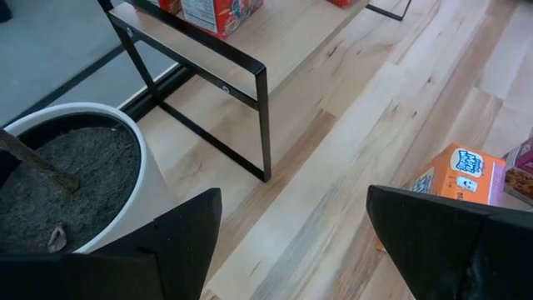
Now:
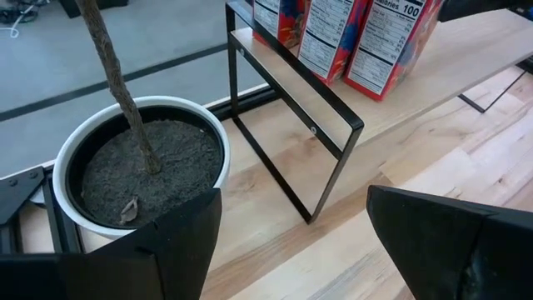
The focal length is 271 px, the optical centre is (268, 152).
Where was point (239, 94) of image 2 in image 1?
[155, 79]
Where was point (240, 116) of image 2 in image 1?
[166, 100]
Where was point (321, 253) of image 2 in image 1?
[286, 205]
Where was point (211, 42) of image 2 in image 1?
hidden
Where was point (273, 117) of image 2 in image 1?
[200, 90]
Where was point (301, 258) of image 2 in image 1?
[268, 216]
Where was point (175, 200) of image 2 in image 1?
[105, 210]
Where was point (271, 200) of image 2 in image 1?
[223, 172]
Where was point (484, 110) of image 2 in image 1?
[401, 17]
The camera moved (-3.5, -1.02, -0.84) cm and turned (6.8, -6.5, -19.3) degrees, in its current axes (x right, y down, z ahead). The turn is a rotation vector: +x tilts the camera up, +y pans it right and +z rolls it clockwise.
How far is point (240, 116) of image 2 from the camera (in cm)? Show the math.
In image 1: (166, 100)
Lens distortion: small
Corrected for the turn = (166, 100) rotated by (-6.8, 6.5, 19.3) degrees = (217, 109)
Parallax in x = 217 − 240 = -23 px
Pixels from centre = 217 − 268 = -51 px
Depth = (focal length × move right − pixels from centre × move ahead) ÷ parallax = (271 × (-3.5) − (-51) × (-0.84)) ÷ (-23) = (-948.5 − 42.84) ÷ (-23) = -991.34 ÷ (-23) = 43.1 cm
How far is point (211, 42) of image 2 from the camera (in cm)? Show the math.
In image 1: hidden, so can't triangulate
Estimated depth ≈ 193.1 cm
